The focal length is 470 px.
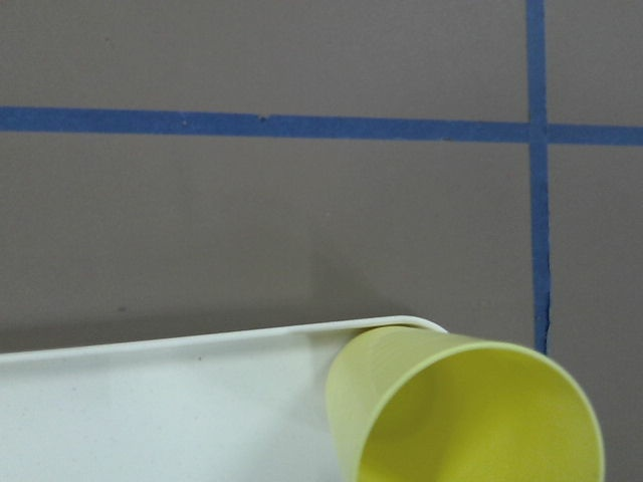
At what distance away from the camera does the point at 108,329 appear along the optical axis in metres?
0.189

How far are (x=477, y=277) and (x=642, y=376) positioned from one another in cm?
10.6

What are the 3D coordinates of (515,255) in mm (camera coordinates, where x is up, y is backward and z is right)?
(-6, -225, 93)

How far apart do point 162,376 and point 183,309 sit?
0.092ft

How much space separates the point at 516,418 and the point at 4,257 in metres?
0.200

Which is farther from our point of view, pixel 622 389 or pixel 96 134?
pixel 622 389

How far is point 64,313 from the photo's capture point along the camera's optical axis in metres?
0.186

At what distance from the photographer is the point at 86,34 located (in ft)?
0.613

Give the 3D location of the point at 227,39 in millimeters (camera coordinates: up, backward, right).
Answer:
(86, -198, -40)

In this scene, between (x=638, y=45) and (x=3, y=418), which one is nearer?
(x=3, y=418)

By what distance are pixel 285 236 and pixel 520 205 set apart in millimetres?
115

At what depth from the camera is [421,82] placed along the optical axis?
0.704ft

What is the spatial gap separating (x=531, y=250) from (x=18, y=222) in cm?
22.5

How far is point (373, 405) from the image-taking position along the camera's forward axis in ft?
0.414

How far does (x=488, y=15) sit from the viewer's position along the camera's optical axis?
0.725ft

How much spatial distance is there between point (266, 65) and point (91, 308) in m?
0.124

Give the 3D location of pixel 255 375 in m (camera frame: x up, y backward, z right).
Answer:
(-0.056, -0.198, -0.028)

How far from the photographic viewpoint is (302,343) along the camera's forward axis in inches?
7.93

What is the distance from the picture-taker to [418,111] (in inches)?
8.44

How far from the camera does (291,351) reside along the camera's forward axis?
0.201 meters

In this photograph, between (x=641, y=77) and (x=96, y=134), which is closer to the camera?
(x=96, y=134)
